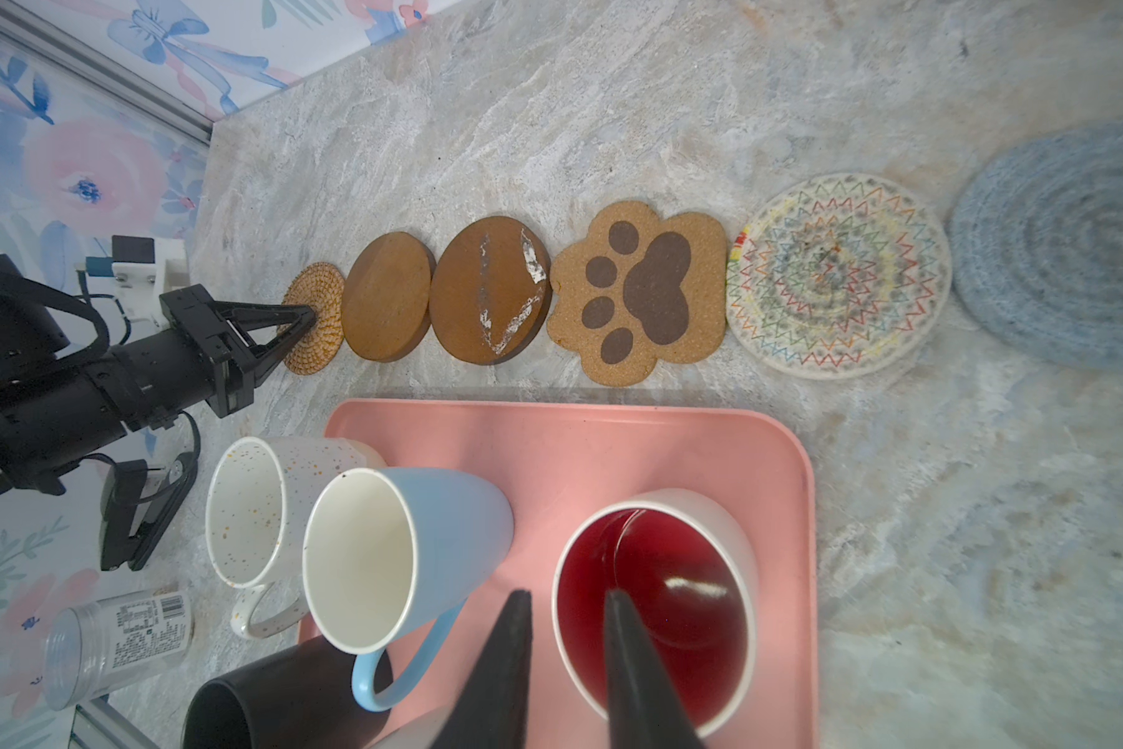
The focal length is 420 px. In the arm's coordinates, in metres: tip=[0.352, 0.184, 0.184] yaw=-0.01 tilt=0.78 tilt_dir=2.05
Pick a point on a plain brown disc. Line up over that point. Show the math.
Plain brown disc: at (388, 295)
Spot straight below the gripper: (698, 527)
Offset right in the image ~ -0.258 m
Offset up in the image ~ 0.171 m
Image right, in the arm's axes = (cos(yaw), sin(yaw)) = (cos(-0.01), sin(-0.01)) = (1.000, -0.010)
Image up, in the arm's axes = (-sin(yaw), cos(yaw)) = (0.010, 1.000)
Move = offset right * image right + offset up * image up = -0.258 * (1.000, -0.010) + 0.171 * (0.010, 1.000) = (-0.256, 0.174) m
Goal = tip + move = (0.352, 0.184) + (-0.256, 0.174) = (0.096, 0.358) m
Length of the move = sqrt((-0.256)**2 + 0.174**2) = 0.310 m
Lined up before the move (within 0.02 m)? 0.310 >= 0.02, so no
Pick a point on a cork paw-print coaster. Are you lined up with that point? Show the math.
Cork paw-print coaster: at (638, 291)
Spot straight below the gripper: (698, 527)
Offset right in the image ~ -0.031 m
Offset up in the image ~ 0.141 m
Image right, in the arm's axes = (cos(yaw), sin(yaw)) = (cos(-0.01), sin(-0.01)) = (1.000, -0.010)
Image up, in the arm's axes = (-sin(yaw), cos(yaw)) = (0.010, 1.000)
Move = offset right * image right + offset up * image up = -0.031 * (1.000, -0.010) + 0.141 * (0.010, 1.000) = (-0.030, 0.141) m
Goal = tip + move = (0.352, 0.184) + (-0.030, 0.141) = (0.322, 0.325) m
Length of the move = sqrt((-0.030)**2 + 0.141**2) = 0.144 m
Lined up (within 0.02 m)? 0.144 >= 0.02, so no
